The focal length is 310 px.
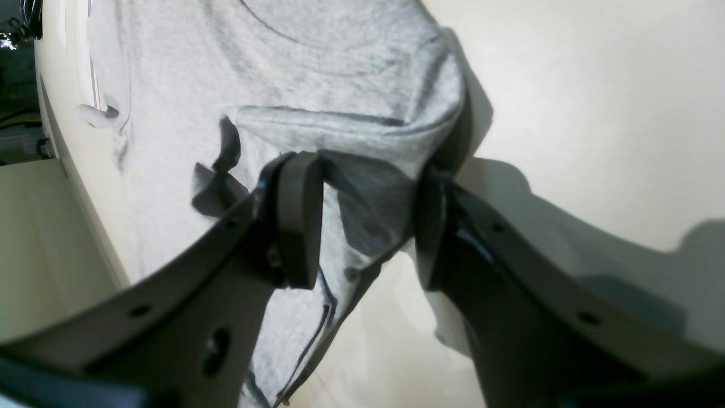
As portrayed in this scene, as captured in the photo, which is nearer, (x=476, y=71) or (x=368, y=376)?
(x=476, y=71)

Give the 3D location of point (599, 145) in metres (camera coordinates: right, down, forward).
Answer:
(0.069, -0.017, 0.090)

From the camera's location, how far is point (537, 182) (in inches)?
4.04

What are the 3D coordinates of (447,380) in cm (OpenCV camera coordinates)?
(3.7, 7.7, 13.6)

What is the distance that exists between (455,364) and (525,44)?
12.3 cm

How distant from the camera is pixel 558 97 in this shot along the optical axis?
0.094 m

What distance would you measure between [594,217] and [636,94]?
0.036 metres

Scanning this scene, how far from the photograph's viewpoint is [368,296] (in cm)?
14.7

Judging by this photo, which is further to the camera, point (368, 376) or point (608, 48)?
point (368, 376)

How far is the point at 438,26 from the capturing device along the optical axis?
4.26 inches

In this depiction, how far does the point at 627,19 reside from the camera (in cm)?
8.1

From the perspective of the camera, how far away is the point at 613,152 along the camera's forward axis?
0.290 feet

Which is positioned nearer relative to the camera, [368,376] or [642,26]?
[642,26]

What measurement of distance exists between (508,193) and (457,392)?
0.292ft

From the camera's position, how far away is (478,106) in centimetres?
10.6

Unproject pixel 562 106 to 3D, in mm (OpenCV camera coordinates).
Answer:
(61, -30, 94)

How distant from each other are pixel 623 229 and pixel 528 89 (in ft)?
0.166

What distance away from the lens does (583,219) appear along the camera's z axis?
0.096 meters

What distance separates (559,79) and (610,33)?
0.016m

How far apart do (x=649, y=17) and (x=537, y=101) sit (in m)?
0.031

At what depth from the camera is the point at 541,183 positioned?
4.01 inches
